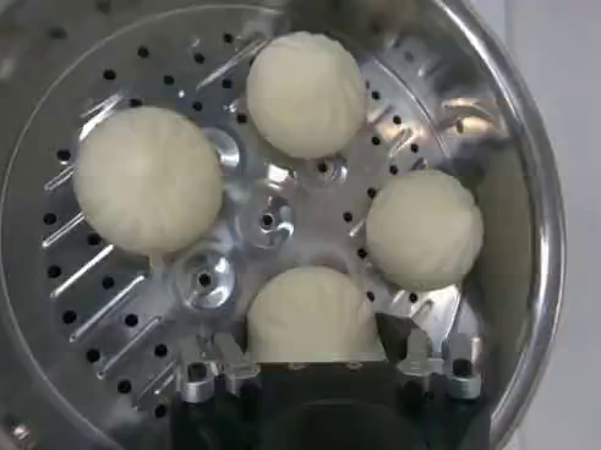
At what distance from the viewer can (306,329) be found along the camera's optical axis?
0.194m

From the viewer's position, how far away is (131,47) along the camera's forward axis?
236 millimetres

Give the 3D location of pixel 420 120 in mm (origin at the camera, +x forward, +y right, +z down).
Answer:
(266, 80, -69)

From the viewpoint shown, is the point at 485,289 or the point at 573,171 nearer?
the point at 485,289

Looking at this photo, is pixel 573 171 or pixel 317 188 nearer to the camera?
pixel 317 188

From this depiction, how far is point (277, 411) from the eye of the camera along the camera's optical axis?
0.367ft

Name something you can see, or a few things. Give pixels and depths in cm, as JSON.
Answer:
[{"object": "perforated tray", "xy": [109, 297], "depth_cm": 20.7}]

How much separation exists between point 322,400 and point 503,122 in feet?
0.608

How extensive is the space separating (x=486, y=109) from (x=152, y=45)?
200mm

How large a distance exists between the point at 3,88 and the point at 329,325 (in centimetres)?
18.9

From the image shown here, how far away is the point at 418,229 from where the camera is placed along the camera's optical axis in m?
0.231

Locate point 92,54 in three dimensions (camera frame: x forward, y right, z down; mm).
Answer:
(224, -118, -97)

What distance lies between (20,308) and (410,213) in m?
0.210

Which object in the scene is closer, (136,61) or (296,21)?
(136,61)

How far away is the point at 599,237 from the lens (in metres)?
0.390

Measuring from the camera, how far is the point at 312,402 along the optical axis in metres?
0.112

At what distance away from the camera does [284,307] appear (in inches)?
7.94

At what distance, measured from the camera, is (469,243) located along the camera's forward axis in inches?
8.87
